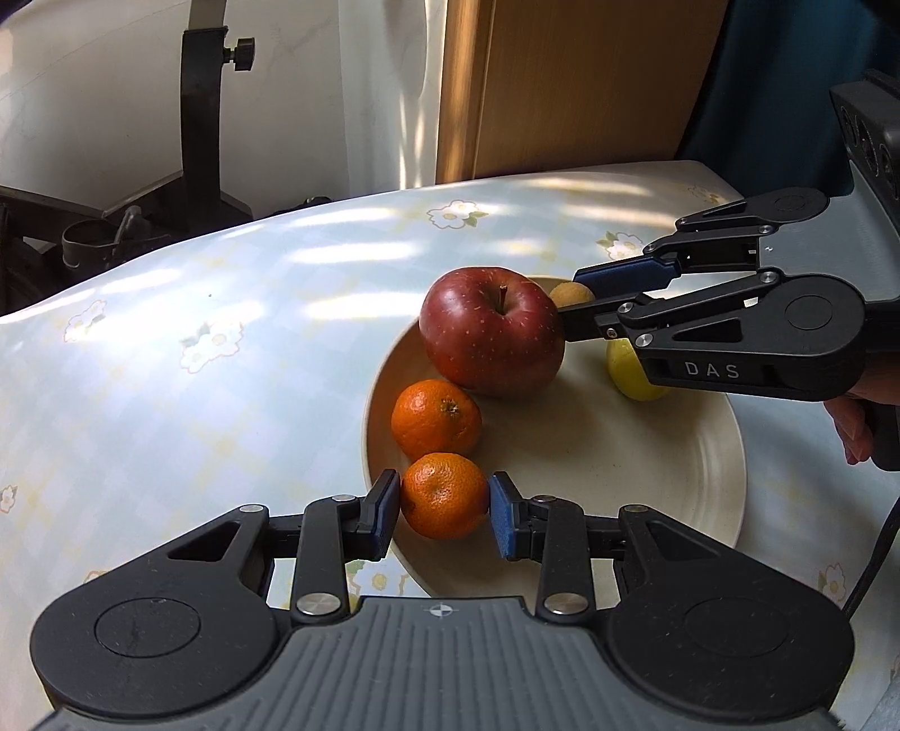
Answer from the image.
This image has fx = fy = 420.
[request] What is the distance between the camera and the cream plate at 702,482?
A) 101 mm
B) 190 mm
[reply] B) 190 mm
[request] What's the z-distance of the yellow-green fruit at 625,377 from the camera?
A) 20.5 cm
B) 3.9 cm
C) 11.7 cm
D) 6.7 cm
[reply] A) 20.5 cm
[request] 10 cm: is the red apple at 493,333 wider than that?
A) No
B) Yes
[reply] A) No
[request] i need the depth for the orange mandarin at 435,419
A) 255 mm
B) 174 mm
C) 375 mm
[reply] B) 174 mm
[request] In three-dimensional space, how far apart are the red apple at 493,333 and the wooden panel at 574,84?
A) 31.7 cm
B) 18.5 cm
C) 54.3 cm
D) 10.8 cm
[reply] A) 31.7 cm
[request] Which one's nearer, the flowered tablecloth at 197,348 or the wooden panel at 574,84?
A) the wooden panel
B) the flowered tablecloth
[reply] B) the flowered tablecloth
